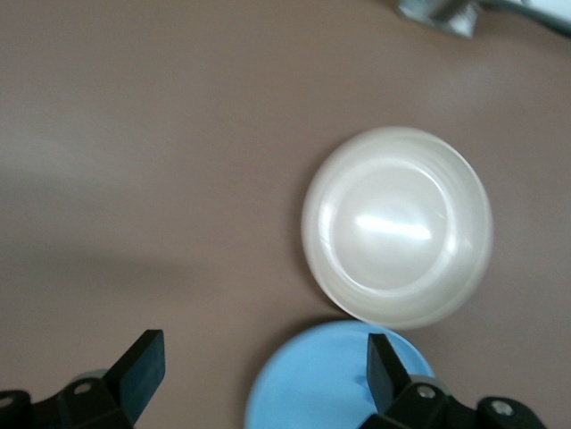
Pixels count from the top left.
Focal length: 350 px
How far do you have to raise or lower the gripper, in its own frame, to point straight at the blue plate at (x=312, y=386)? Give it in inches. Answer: Down 4.9 in
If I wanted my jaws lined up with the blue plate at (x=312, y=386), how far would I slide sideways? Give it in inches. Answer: Right 1.4 in
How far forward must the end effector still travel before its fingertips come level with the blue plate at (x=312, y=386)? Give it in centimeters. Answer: Around 17.7 cm
